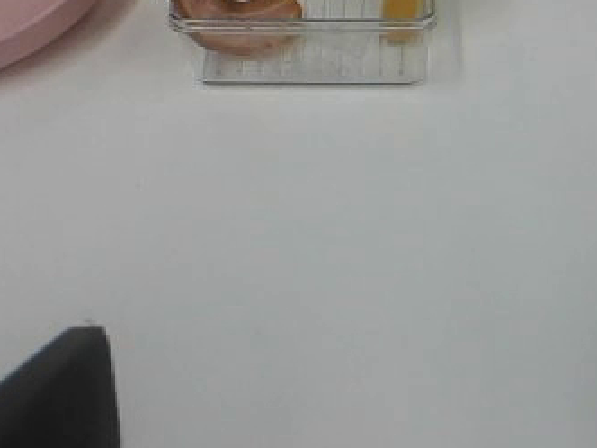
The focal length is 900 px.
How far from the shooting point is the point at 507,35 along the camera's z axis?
483mm

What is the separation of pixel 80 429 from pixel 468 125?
0.366m

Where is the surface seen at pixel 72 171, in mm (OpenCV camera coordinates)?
(-111, -26, 455)

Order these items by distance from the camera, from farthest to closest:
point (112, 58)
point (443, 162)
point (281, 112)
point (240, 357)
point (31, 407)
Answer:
point (112, 58), point (281, 112), point (443, 162), point (240, 357), point (31, 407)

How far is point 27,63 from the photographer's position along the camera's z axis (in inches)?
19.73

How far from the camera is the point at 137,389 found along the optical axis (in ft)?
1.266

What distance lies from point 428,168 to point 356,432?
0.446 ft

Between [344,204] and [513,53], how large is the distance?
0.134 meters

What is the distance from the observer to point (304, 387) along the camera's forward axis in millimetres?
378

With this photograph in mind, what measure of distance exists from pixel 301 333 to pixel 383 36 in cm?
16.0

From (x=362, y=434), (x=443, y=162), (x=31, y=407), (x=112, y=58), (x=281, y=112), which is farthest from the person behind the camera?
(x=112, y=58)

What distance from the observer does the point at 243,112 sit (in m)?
0.468

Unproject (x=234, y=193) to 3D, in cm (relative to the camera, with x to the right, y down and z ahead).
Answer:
(-3.1, -1.5, 43.8)

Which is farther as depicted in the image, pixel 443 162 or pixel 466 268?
pixel 443 162

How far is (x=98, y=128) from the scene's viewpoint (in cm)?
47.0

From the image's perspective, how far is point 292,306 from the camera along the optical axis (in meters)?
0.400

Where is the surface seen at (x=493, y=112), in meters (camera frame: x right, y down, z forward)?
(0.100, -0.057, 0.453)

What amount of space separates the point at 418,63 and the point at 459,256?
4.57 inches

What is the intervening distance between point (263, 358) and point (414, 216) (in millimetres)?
97

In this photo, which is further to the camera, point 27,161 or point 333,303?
point 27,161

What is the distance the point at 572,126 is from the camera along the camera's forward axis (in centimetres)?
44.3

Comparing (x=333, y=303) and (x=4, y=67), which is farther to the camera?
(x=4, y=67)

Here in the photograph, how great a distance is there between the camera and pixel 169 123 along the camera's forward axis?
0.468 m
